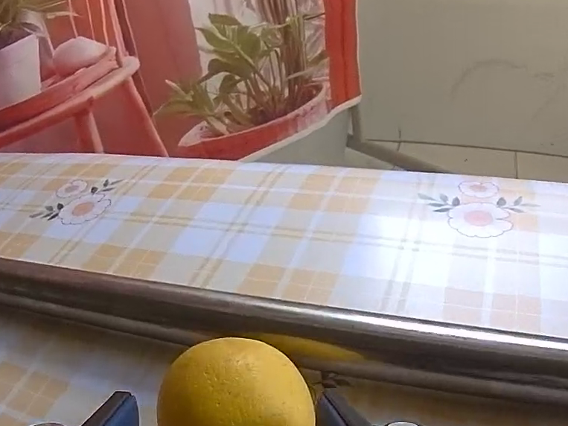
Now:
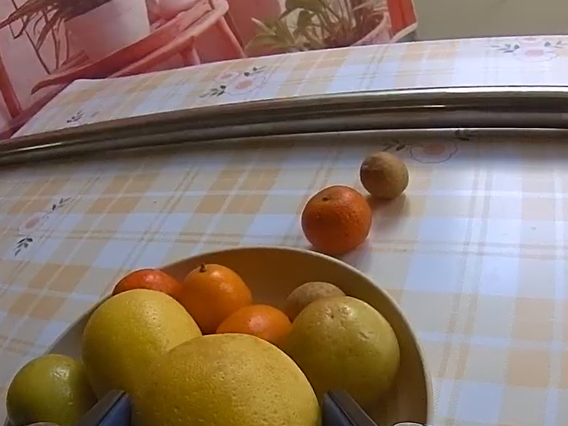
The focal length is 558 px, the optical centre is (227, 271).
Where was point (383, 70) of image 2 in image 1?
[258, 221]
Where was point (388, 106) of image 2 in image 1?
[223, 323]
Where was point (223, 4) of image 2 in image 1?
[133, 62]
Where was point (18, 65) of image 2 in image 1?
out of view
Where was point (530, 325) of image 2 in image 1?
out of view
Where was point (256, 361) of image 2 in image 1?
moved
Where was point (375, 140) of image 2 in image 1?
hidden
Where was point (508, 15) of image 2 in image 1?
[466, 96]
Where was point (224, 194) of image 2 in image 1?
out of view
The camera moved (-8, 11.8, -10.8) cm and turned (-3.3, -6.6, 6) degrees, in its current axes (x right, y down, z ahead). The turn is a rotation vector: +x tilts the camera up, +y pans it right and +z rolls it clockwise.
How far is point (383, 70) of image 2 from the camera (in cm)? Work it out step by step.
In image 1: (258, 221)
Lens distortion: too large to triangulate
Depth: about 44.3 cm
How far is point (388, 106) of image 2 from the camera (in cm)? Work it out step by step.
In image 1: (223, 323)
Lens distortion: too large to triangulate
Depth: about 35.2 cm
